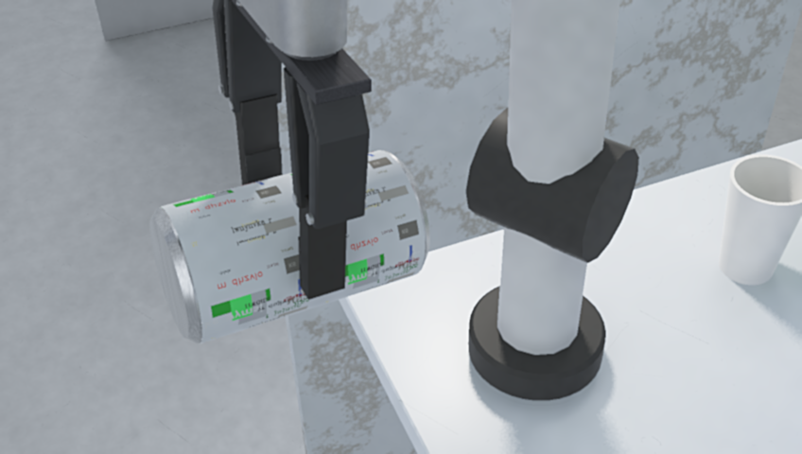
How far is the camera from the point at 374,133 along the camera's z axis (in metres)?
1.126

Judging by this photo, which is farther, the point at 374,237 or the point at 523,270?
the point at 523,270

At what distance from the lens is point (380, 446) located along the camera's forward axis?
152.7 centimetres

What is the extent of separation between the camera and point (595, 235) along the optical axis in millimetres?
713

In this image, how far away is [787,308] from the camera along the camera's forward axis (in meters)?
0.902

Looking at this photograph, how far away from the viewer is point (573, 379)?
2.666ft

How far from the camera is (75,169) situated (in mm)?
2485

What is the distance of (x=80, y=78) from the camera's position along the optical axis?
9.226 ft

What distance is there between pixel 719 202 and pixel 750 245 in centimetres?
13.8

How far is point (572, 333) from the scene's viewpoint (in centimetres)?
82.3

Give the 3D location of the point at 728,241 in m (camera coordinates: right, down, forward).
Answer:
(0.312, 0.014, 0.910)

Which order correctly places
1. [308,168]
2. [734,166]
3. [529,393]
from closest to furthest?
[308,168] < [529,393] < [734,166]

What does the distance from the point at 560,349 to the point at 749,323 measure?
0.652ft

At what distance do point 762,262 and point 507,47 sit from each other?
395mm

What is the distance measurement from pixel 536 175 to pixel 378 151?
24.4 cm

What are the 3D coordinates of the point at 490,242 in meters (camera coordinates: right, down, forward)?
(0.092, 0.016, 0.980)

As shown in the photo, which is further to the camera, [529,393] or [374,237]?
[529,393]
